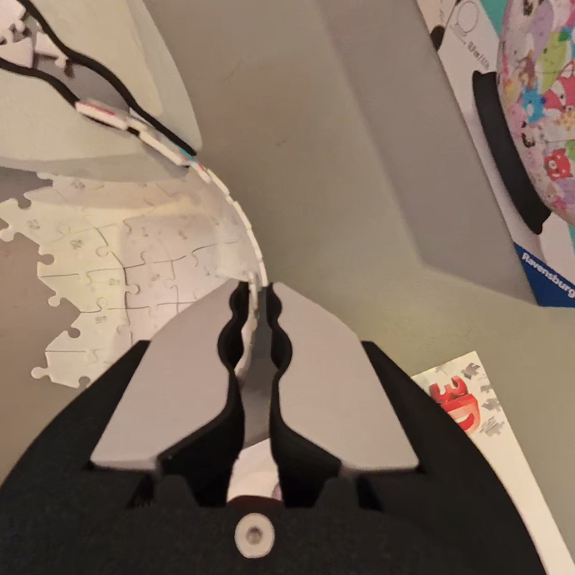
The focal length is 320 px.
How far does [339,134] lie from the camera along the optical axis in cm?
19.1

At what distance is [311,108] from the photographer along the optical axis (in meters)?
0.19

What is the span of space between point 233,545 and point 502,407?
19.1 centimetres

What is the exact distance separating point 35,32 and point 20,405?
0.23 m

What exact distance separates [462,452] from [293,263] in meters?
0.13

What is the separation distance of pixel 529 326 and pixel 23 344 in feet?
0.97

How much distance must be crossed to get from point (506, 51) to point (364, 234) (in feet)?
0.30

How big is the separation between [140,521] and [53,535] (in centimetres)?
1.5

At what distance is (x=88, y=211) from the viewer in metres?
0.16

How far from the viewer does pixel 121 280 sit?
17.7 centimetres

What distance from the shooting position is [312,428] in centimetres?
6.8

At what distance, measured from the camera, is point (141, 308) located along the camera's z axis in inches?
7.03

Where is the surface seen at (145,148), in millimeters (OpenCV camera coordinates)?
(-42, -41, 95)

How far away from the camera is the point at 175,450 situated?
60 mm

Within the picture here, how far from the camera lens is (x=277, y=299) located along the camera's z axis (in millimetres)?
113

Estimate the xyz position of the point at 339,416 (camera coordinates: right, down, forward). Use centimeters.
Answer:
(1.1, 2.9, 7.2)

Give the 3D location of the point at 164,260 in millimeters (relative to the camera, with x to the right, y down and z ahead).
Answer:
(-69, -14, 175)

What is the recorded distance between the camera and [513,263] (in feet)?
0.62
